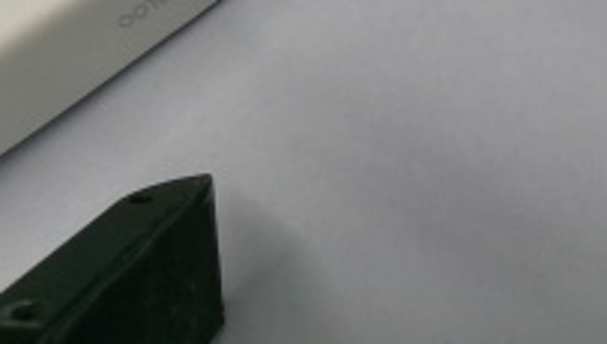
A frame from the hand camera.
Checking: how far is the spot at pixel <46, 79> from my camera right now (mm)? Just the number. 115
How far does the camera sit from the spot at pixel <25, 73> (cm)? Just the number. 11.2
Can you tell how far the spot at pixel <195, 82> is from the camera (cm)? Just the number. 12.5
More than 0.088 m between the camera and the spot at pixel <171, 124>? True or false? true
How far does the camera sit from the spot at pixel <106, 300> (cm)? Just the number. 6.5
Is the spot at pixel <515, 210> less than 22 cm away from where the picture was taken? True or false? true
